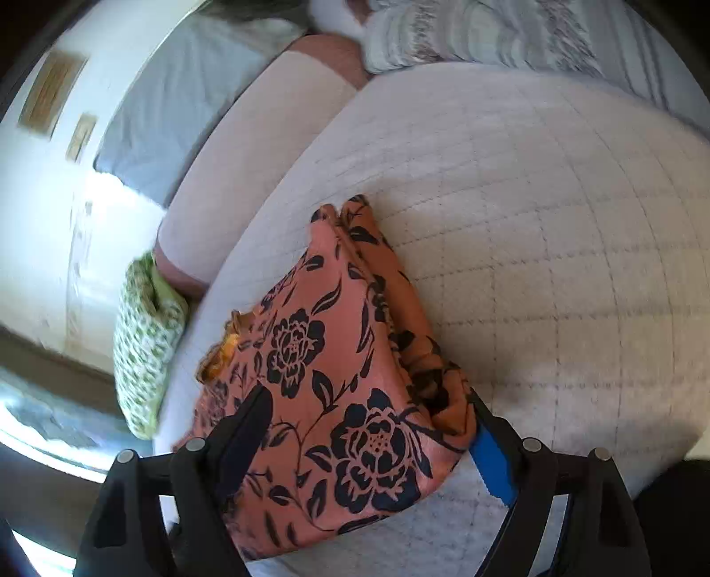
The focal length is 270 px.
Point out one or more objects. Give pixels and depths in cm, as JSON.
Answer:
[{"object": "quilted white mattress", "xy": [554, 231], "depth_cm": 12.5}]

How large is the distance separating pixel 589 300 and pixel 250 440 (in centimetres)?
16.7

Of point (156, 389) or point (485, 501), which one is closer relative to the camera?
point (485, 501)

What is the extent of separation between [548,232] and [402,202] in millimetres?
130

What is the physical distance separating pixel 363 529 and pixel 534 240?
0.214 m

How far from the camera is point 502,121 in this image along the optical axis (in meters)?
0.170

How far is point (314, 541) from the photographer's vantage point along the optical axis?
12.9 centimetres

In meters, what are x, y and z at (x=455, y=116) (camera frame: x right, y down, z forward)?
(0.098, -0.198, 0.213)

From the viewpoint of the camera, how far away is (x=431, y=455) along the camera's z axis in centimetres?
9.3

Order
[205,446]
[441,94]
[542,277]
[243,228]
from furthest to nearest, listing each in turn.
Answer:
[243,228] → [441,94] → [542,277] → [205,446]

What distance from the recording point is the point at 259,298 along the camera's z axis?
0.360 metres

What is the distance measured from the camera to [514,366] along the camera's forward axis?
0.123 m

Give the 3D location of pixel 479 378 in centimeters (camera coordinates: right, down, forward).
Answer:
(6.6, 3.7, 13.5)

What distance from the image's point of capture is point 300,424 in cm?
16.9

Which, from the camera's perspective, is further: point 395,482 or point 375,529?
point 375,529

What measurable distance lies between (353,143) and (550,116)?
276 millimetres

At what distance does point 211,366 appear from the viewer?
1.189ft

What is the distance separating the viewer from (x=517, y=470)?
6.1cm
